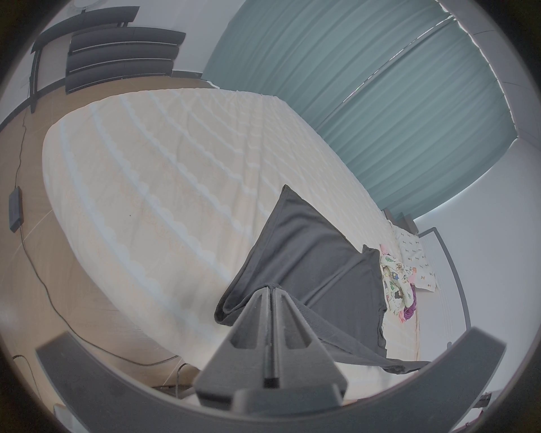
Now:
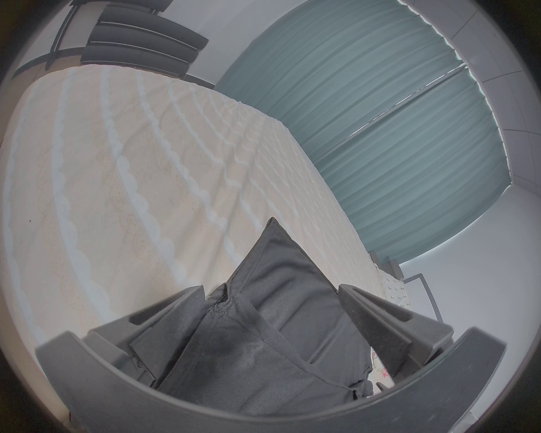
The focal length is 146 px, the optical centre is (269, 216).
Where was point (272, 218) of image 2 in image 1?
[285, 185]
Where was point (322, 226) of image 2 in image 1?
[329, 188]
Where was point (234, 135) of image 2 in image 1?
[242, 125]
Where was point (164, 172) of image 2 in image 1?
[208, 167]
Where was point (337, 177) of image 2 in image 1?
[342, 140]
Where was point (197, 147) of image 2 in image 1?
[221, 143]
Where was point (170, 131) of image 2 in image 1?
[198, 136]
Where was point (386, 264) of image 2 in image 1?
[400, 220]
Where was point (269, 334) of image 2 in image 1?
[294, 258]
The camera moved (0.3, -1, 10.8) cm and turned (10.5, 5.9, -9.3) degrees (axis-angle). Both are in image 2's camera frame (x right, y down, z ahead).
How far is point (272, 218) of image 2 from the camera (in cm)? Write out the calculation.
In image 1: (285, 185)
Lens distortion: small
Corrected for the turn = (285, 185) rotated by (-10.5, -5.9, 9.3) degrees = (272, 214)
Disparity in y = 214 - 218 = -4 px, too small to triangulate
Estimated depth ≈ 27.8 cm
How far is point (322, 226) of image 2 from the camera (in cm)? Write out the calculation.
In image 1: (329, 188)
Lens distortion: small
Corrected for the turn = (329, 188) rotated by (-10.5, -5.9, 9.3) degrees = (313, 224)
Disparity in x = 313 - 322 = -9 px, too small to triangulate
Estimated depth ≈ 52.1 cm
